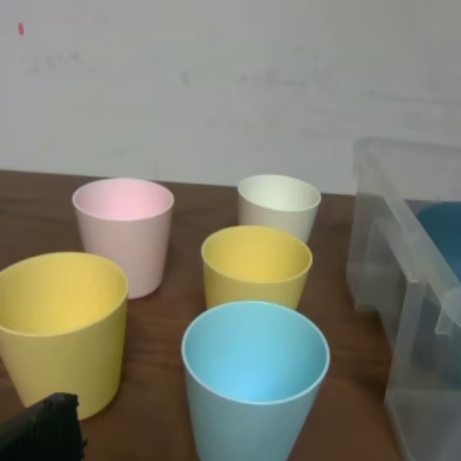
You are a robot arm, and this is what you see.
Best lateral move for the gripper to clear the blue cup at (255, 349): right.
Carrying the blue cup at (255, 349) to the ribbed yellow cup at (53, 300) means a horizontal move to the left in the frame.
